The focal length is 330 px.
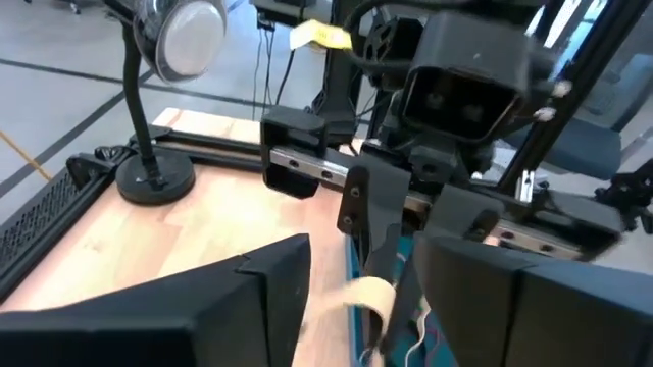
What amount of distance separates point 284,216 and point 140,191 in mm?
239

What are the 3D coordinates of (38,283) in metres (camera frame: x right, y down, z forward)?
(-0.381, 0.127, 0.429)

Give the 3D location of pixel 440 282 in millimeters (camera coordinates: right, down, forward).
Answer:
(31, 27, 92)

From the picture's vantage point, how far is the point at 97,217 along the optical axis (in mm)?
518

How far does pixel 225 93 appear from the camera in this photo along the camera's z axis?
8.343 ft

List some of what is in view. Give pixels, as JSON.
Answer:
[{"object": "band", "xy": [369, 294]}]

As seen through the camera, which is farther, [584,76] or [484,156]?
[584,76]

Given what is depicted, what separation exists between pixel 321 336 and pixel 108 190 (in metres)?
0.438

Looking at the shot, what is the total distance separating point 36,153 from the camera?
5.880 ft

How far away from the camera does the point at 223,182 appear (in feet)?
2.023

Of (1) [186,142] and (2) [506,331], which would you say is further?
(1) [186,142]

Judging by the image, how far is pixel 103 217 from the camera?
520mm

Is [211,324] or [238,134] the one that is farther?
[238,134]

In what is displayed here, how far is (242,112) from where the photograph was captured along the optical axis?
7.733 ft

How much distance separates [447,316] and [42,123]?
2.628 meters

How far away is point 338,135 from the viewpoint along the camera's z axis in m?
0.573

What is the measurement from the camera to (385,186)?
0.157 metres

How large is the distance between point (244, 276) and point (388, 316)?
0.279ft
